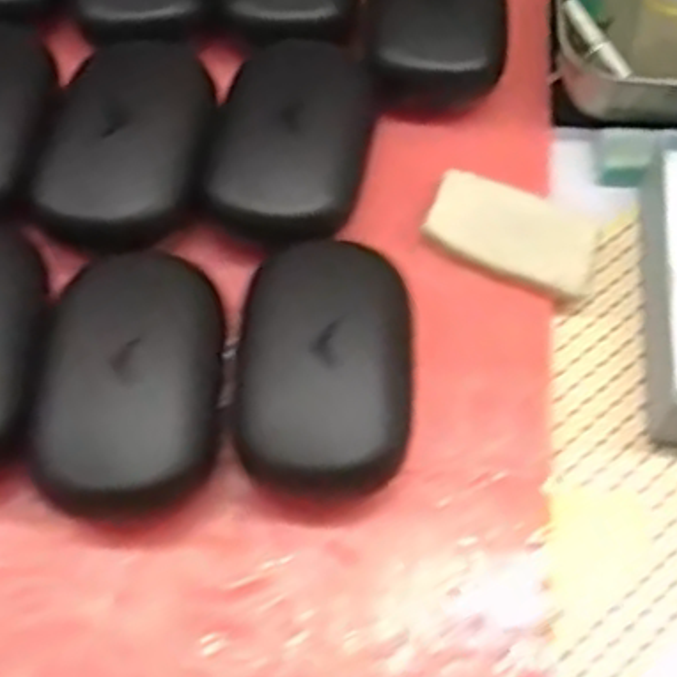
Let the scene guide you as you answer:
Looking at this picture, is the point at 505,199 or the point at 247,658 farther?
the point at 505,199

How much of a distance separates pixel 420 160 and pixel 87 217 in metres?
0.12

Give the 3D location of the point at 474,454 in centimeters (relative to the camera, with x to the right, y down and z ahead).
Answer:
(4.8, 3.9, 35.9)

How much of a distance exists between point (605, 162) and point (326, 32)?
124 millimetres

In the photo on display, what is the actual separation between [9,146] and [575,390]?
225 millimetres

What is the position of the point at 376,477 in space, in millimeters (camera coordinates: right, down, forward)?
(13, 43, 332)

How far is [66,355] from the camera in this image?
1.101ft

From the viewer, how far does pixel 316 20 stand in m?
0.39

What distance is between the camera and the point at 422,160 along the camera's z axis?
0.39m

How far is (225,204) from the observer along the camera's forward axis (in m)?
0.36

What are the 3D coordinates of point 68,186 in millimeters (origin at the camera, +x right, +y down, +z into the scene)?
(-96, -55, 367)

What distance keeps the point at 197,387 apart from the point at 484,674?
0.420ft

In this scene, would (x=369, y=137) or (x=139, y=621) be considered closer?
(x=139, y=621)

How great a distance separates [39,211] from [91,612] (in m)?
0.13

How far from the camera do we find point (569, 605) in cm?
34.3

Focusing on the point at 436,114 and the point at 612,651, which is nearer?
the point at 612,651

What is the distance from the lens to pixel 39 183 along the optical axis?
1.205 feet

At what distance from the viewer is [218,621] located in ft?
1.10

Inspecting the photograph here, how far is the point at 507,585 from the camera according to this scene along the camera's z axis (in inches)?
13.58

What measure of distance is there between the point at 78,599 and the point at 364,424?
103mm

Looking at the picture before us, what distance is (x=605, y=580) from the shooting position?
1.136 feet
